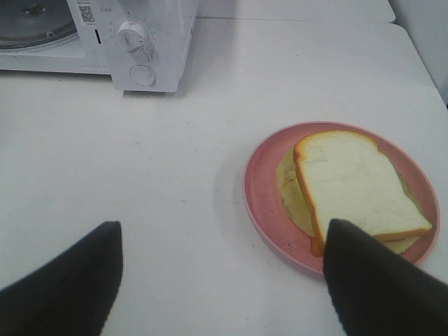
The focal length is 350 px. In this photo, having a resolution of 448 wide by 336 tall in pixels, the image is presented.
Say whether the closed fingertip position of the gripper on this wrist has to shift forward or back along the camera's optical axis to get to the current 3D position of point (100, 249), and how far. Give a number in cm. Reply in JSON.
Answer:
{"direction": "back", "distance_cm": 2.2}

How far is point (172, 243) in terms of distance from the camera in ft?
1.25

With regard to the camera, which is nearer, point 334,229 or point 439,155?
point 334,229

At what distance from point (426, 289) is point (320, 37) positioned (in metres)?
0.63

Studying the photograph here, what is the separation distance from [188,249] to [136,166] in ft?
0.44

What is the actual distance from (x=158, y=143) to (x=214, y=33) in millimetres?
281

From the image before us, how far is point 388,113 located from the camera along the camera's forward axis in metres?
0.51

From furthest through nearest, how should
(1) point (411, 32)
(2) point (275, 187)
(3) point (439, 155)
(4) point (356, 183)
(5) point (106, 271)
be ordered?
(1) point (411, 32), (3) point (439, 155), (2) point (275, 187), (4) point (356, 183), (5) point (106, 271)

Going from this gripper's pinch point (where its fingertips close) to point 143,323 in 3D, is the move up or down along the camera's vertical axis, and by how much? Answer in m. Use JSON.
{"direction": "down", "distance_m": 0.127}

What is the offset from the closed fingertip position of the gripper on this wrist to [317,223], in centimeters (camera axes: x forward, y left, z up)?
(22.3, -9.1, -3.6)

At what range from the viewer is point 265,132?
0.49 meters

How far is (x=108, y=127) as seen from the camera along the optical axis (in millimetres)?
494

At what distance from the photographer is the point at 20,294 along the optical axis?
7.4 cm

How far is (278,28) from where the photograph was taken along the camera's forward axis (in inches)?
25.99

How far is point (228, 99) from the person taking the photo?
0.53m

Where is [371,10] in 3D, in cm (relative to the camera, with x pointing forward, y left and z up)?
(70.1, -29.2, 28.5)

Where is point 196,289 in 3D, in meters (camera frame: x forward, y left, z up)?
(0.350, 0.028, -0.135)

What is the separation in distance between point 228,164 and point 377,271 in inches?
14.43

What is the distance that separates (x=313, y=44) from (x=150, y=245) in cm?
45.4

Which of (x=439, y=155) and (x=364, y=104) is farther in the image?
(x=364, y=104)

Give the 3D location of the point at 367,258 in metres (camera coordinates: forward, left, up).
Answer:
(0.092, -0.037, -0.027)

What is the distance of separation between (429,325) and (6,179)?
1.579ft

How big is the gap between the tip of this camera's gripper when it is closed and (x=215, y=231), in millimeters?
276

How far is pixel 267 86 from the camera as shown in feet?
1.81

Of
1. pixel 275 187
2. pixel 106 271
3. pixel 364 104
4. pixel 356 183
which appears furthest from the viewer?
pixel 364 104

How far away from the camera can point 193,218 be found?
1.318 feet

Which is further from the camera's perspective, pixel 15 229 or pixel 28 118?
pixel 28 118
